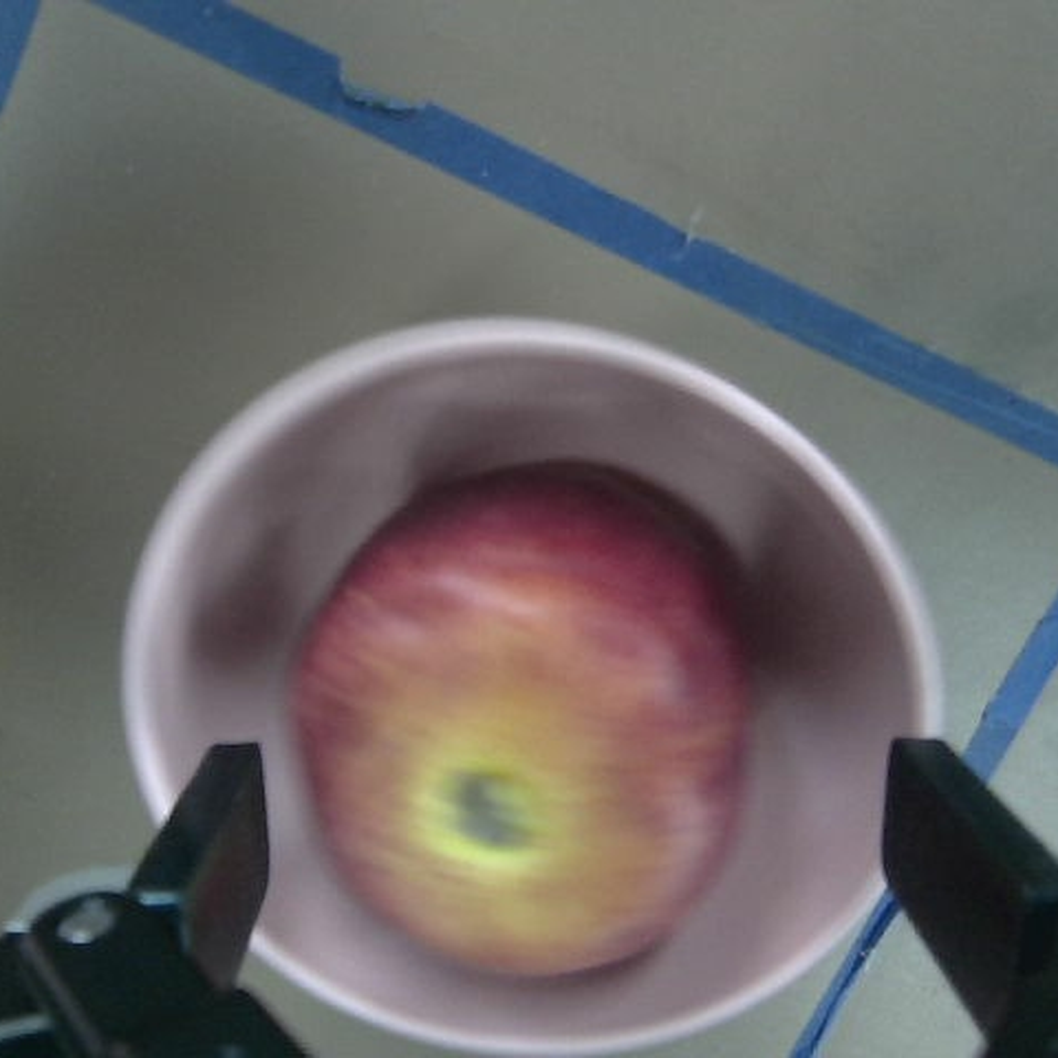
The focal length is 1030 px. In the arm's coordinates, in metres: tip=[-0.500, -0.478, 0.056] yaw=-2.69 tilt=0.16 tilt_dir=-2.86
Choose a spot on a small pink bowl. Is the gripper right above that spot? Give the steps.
Small pink bowl: at (406, 408)
Going straight down, the gripper lands at: (563, 759)
Offset right in the picture: about -0.021 m
Offset up in the picture: about 0.051 m
Picture right, in the arm's axes = (cos(yaw), sin(yaw)) = (cos(-2.69), sin(-2.69)) = (-0.900, -0.436)
Picture up, in the arm's axes = (-sin(yaw), cos(yaw)) = (0.436, -0.900)
Move = offset right * picture right + offset up * picture up = -0.021 * (-0.900, -0.436) + 0.051 * (0.436, -0.900) = (0.041, -0.037) m
Target = tip + move = (-0.500, -0.478) + (0.041, -0.037) = (-0.459, -0.515) m
Distance to move = sqrt(0.041^2 + (-0.037)^2) = 0.055 m
Lined up (within 0.02 m)? 0.055 >= 0.02, so no
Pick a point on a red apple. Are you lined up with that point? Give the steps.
Red apple: at (519, 682)
Going straight down, the gripper lands at: (563, 759)
Offset right in the picture: about -0.007 m
Offset up in the picture: about 0.013 m
Picture right, in the arm's axes = (cos(yaw), sin(yaw)) = (cos(-2.69), sin(-2.69)) = (-0.900, -0.436)
Picture up, in the arm's axes = (-sin(yaw), cos(yaw)) = (0.436, -0.900)
Move = offset right * picture right + offset up * picture up = -0.007 * (-0.900, -0.436) + 0.013 * (0.436, -0.900) = (0.012, -0.009) m
Target = tip + move = (-0.500, -0.478) + (0.012, -0.009) = (-0.488, -0.487) m
Distance to move = sqrt(0.012^2 + (-0.009)^2) = 0.015 m
Lined up (within 0.02 m)? 0.015 < 0.02, so yes
